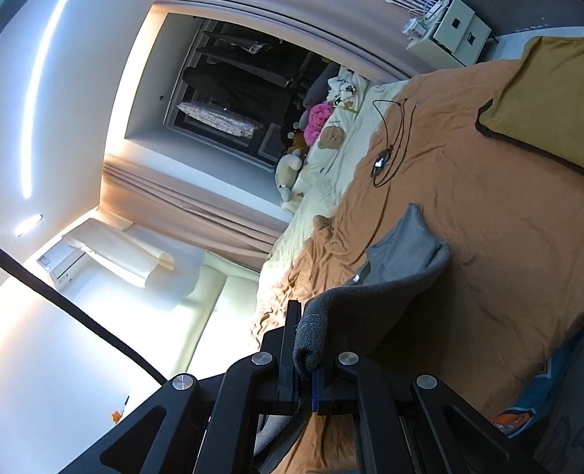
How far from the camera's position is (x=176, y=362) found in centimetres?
139.9

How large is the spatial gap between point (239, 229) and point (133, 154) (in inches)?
47.55

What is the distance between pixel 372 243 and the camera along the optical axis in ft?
2.129

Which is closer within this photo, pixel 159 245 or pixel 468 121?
pixel 468 121

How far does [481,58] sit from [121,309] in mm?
2823

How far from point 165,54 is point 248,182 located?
1503 millimetres

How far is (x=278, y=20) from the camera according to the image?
1.294 m

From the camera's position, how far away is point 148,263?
1.821 metres

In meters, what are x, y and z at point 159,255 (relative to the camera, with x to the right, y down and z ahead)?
(-1.054, 0.146, 1.940)

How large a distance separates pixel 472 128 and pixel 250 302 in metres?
1.899

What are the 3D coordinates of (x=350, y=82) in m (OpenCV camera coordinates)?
(0.380, -1.040, 1.554)

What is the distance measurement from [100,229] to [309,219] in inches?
69.86

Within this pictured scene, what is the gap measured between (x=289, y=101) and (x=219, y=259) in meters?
1.481

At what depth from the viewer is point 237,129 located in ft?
6.941

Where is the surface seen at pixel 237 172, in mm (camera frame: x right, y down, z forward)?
(-503, -598, 2395)

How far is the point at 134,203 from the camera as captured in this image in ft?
7.003

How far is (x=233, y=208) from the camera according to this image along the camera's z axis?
2109 mm

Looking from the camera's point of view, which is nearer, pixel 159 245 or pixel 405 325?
pixel 405 325

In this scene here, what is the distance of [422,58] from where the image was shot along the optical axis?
1.263 m

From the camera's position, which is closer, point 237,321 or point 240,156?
point 237,321

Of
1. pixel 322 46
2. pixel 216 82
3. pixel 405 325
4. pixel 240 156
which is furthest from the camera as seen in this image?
pixel 240 156

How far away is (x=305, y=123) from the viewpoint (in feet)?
6.514

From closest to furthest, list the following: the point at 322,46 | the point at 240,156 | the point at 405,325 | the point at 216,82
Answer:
the point at 405,325, the point at 322,46, the point at 216,82, the point at 240,156
